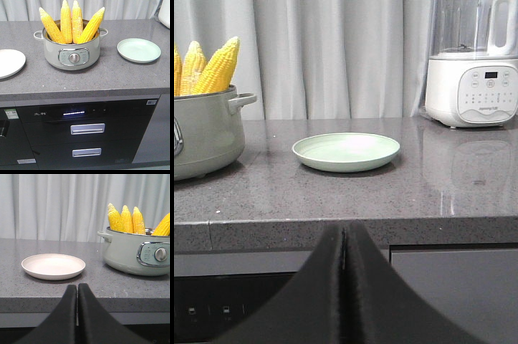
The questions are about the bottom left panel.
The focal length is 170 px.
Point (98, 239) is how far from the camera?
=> 40.9 inches
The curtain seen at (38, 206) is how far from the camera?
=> 37.2 inches
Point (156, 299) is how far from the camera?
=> 17.6 inches
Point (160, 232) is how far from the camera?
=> 24.2 inches
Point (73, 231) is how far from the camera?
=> 39.3 inches
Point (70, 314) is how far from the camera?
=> 3.2 inches
